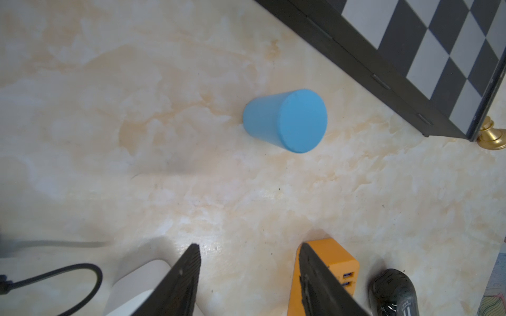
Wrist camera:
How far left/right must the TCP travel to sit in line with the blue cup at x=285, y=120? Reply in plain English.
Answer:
To be in line with the blue cup at x=285, y=120, the fingertips should slide 0.6 inches right.
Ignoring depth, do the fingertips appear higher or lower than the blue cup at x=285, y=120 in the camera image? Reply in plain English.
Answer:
The fingertips are lower in the camera image.
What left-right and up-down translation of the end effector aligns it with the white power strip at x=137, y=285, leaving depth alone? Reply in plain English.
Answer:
Getting the TCP in line with the white power strip at x=137, y=285 takes 2.9 inches left and 1.5 inches down.
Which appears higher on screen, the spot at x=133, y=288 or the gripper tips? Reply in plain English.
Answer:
The gripper tips are higher in the photo.
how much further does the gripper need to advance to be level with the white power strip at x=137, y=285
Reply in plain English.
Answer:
The forward offset of the white power strip at x=137, y=285 from the gripper's fingertips along the gripper's axis is 0.2 inches.
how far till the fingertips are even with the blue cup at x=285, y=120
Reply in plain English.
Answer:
In the pointing direction, the distance still to close between the jaws and the blue cup at x=285, y=120 is 0.8 inches.
